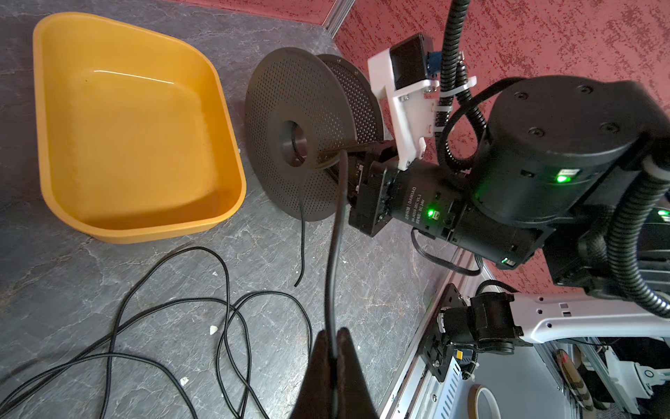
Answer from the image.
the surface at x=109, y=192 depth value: 262 mm
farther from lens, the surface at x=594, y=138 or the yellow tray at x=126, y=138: The yellow tray at x=126, y=138
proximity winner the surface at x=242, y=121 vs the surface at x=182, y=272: The surface at x=182, y=272
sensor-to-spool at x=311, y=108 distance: 263 mm
